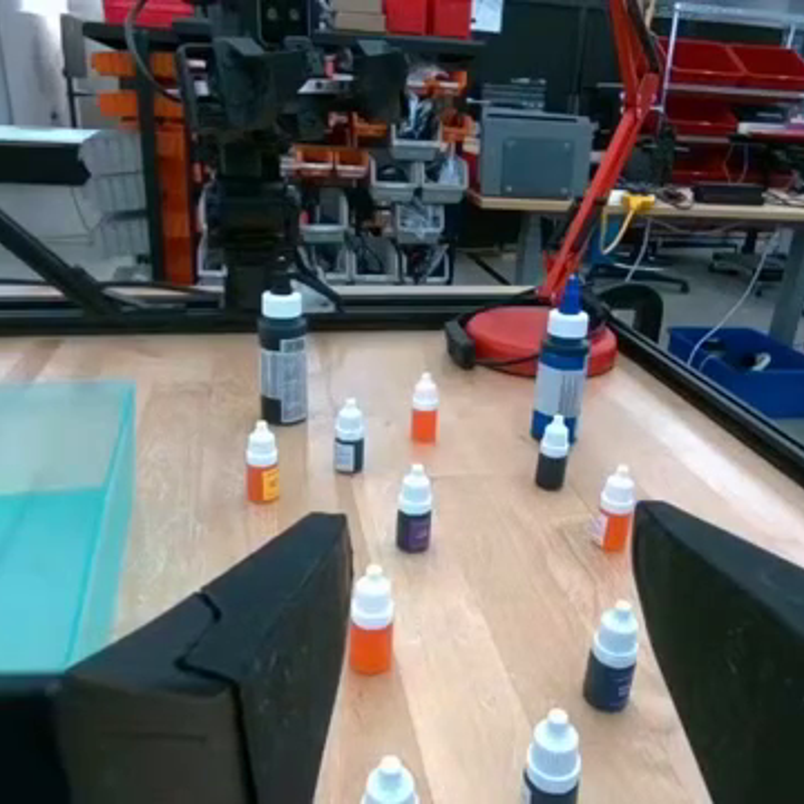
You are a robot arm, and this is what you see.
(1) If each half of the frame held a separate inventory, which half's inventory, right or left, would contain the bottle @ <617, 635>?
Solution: right
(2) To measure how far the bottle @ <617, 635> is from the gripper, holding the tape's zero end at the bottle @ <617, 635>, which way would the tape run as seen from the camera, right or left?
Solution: left
